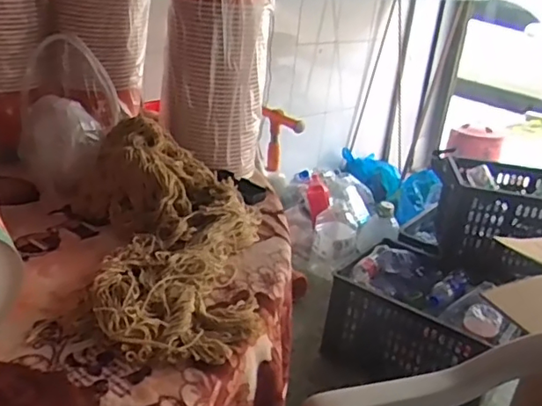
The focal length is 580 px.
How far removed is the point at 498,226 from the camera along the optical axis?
1.67 metres

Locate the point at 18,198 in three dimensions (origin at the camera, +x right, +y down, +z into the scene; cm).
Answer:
(-38.5, -0.7, 88.1)

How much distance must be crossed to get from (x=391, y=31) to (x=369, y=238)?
40.68 inches

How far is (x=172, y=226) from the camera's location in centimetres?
76.6

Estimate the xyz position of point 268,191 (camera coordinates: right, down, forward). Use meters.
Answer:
(-0.004, -0.020, 0.982)

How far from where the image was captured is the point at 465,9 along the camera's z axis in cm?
245.3

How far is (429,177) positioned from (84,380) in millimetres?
1954

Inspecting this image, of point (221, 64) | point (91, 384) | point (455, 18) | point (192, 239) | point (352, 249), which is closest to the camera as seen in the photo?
point (91, 384)

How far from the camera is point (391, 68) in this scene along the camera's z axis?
106.41 inches

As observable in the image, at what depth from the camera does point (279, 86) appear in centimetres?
251.3

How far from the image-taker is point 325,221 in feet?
7.03

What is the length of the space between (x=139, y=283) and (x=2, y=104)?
46.7 cm

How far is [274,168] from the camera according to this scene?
185.2cm

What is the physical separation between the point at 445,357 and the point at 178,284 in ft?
3.72

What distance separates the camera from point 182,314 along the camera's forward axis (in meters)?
0.62

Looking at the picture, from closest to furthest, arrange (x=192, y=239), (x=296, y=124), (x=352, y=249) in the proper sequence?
(x=192, y=239), (x=296, y=124), (x=352, y=249)

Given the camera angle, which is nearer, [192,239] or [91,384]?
[91,384]

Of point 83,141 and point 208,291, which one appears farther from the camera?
point 83,141

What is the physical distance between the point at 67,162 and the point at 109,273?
28.2cm

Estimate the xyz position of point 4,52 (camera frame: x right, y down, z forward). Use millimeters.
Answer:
(-415, -235, 898)

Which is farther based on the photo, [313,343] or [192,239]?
[313,343]

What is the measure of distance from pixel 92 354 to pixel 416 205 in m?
1.95

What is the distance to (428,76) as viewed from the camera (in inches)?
110.95
